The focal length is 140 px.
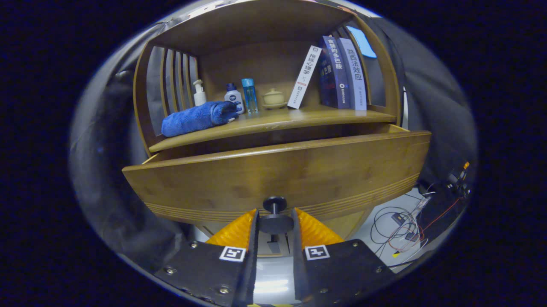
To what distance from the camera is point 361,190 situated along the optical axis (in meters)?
0.17

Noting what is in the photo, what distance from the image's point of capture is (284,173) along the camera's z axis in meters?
0.14

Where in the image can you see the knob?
[275, 215]

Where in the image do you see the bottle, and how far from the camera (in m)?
(234, 97), 0.423 m

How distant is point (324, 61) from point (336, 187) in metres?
0.39

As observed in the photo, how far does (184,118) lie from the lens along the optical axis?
23.6 cm

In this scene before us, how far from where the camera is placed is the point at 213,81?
0.44 meters

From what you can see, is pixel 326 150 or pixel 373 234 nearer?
pixel 326 150

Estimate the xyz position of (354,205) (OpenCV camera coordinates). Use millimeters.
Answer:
(110, 75, 166)

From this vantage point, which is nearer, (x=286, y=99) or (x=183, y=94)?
(x=183, y=94)

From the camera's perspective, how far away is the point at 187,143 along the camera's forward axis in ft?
0.68

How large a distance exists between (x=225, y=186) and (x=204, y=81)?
546 mm

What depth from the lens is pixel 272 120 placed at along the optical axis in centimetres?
22.4

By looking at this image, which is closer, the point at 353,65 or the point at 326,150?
the point at 326,150

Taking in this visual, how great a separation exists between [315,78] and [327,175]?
0.48 meters

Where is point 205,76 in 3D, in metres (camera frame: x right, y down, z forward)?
(-0.290, -0.391, 0.418)

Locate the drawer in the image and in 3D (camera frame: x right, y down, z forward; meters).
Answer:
[277, 170], at (0.001, 0.013, 0.142)

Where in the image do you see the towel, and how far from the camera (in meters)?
[198,118], 0.237 meters

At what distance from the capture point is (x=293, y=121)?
202 mm

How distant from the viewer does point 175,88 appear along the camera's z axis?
0.28 m

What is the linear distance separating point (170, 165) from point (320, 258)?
18.4 centimetres
